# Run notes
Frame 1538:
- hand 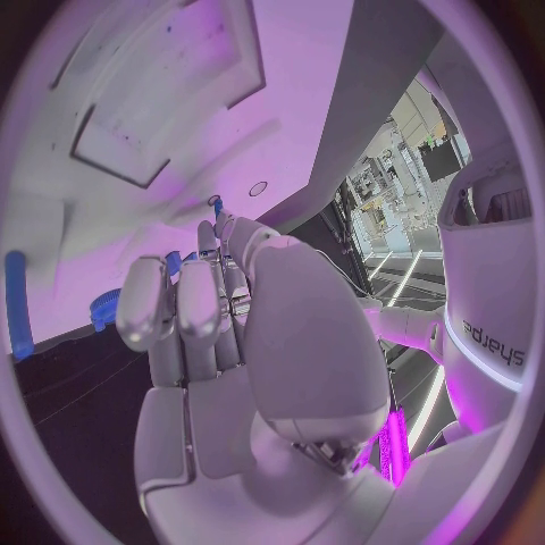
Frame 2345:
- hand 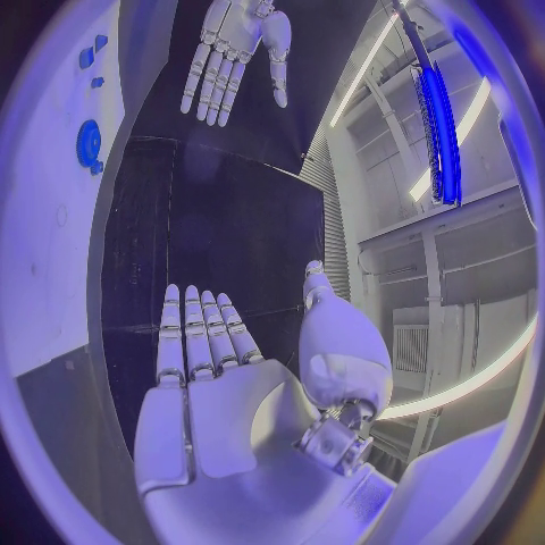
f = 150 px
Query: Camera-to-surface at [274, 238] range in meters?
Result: 1.02 m.
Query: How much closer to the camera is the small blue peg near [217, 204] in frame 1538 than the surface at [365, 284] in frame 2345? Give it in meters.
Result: 1.58 m.
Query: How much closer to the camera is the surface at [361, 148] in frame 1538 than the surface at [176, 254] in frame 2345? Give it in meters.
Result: 0.49 m.
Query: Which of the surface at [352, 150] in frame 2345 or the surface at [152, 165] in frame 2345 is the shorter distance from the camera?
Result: The surface at [152, 165] in frame 2345.
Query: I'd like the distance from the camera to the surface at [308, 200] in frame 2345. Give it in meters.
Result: 1.24 m.
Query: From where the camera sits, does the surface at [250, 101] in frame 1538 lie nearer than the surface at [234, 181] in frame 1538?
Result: Yes.
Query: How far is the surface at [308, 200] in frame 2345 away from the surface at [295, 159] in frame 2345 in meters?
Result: 0.30 m.
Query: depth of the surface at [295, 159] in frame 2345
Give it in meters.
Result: 1.09 m.
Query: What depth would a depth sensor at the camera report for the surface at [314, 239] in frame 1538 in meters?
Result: 0.67 m.
